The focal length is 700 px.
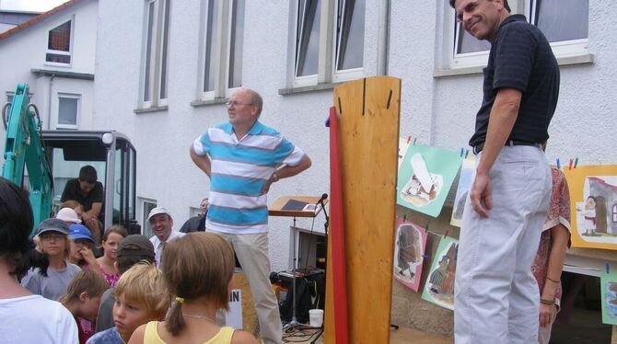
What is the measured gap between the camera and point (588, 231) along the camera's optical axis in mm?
4730

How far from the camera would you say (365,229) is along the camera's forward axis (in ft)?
12.8

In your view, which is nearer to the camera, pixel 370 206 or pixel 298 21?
pixel 370 206

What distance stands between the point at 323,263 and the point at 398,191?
232cm

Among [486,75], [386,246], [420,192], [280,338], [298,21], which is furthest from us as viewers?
[298,21]

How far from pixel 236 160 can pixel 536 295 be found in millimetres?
2507

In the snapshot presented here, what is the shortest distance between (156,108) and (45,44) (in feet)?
49.2

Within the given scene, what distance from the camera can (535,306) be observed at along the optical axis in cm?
281

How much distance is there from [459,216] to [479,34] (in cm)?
291

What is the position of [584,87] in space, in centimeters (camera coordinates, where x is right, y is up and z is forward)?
(199, 61, 503)

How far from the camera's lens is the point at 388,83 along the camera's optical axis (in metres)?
3.87

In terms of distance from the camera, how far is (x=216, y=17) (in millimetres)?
10227

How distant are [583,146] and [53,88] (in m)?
22.3

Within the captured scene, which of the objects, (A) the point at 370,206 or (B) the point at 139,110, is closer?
(A) the point at 370,206

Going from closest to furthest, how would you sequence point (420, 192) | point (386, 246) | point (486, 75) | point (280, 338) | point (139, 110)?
point (486, 75), point (386, 246), point (280, 338), point (420, 192), point (139, 110)

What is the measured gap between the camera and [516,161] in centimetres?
277

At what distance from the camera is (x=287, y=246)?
27.0ft

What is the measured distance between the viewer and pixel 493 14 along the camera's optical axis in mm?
2898

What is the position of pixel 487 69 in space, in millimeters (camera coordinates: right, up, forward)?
(739, 424, 2869)

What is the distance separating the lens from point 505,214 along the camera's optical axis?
2727mm

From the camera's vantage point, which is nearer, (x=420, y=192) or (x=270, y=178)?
(x=270, y=178)

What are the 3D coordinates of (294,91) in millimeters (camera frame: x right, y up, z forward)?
(-167, 941, 8125)

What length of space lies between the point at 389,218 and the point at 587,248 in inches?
72.6
